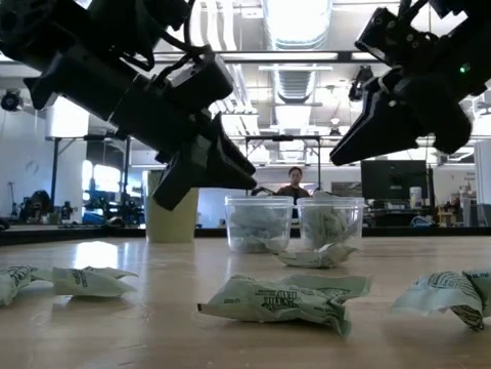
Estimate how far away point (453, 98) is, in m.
0.231
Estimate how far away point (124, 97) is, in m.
0.293
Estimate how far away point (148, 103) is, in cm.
30.2
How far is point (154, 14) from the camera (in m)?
0.289
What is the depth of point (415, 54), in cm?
28.3
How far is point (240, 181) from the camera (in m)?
0.366
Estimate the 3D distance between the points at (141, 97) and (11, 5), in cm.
13.5
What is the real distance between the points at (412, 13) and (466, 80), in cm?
7.6
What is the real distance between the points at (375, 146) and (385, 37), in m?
0.093
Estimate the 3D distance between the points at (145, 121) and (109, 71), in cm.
4.9
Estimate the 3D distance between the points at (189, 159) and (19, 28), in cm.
19.1
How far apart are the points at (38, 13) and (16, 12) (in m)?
0.026
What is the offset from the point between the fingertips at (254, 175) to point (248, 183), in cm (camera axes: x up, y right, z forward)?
-0.9, -0.5, -1.5
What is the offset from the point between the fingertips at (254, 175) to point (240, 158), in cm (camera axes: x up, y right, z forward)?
2.0, -1.5, -0.1
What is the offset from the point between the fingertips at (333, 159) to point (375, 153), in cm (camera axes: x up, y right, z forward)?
0.4, 3.6, -2.6
